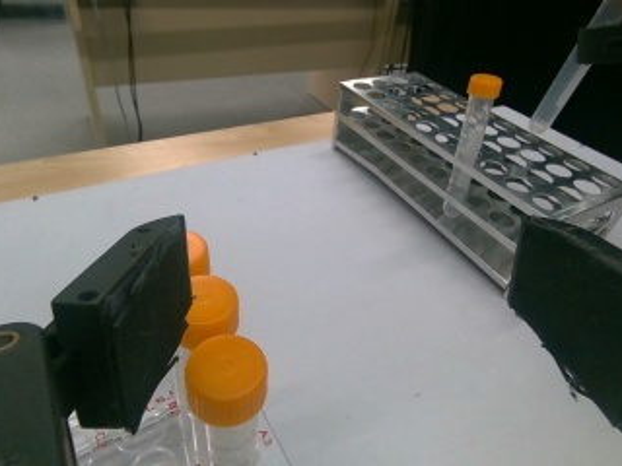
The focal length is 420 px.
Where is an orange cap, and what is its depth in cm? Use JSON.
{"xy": [226, 371], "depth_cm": 10.5}
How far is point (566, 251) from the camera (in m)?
0.079
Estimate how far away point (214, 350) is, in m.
0.109
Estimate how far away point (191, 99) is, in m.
2.233
